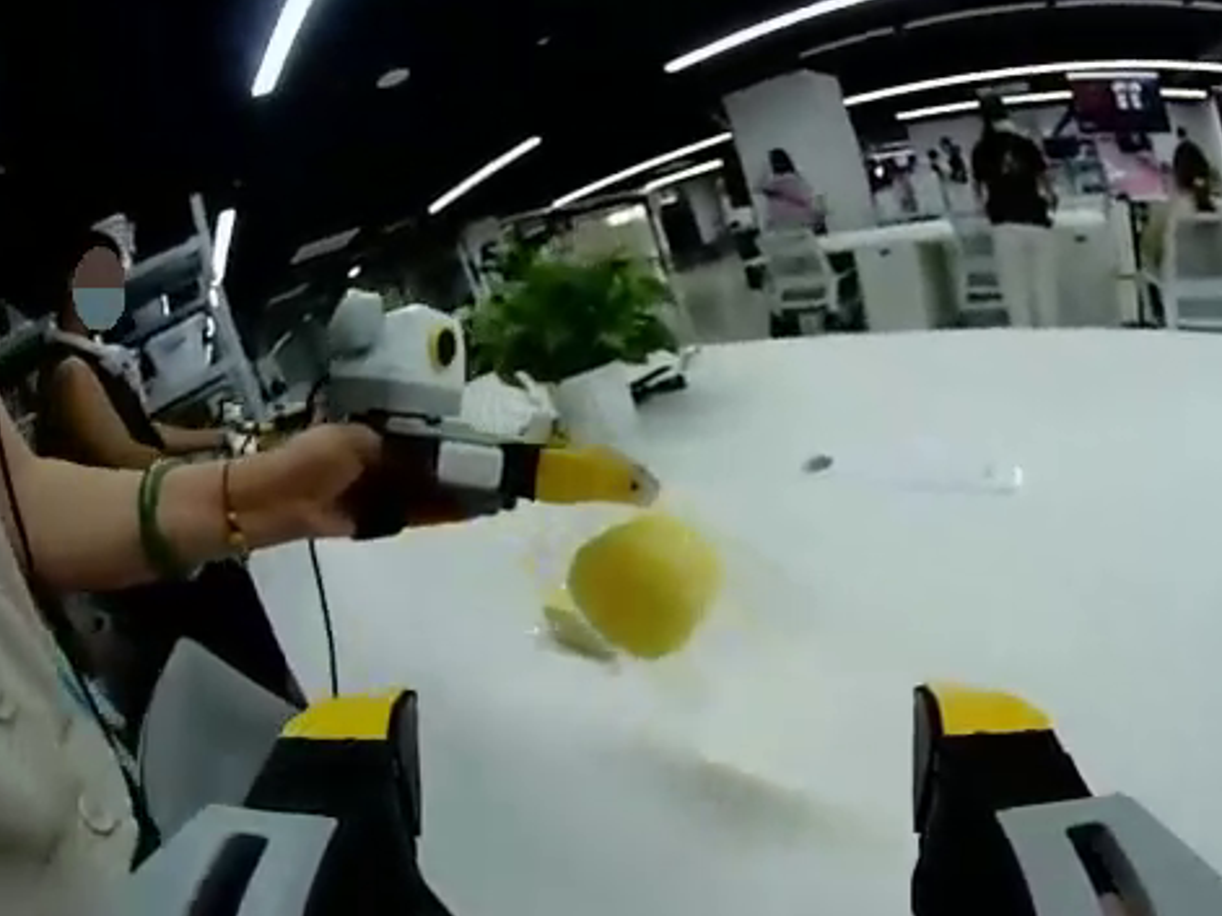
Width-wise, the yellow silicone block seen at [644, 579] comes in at 72 mm.
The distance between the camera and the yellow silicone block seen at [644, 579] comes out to 280 mm.
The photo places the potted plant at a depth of 870 mm.
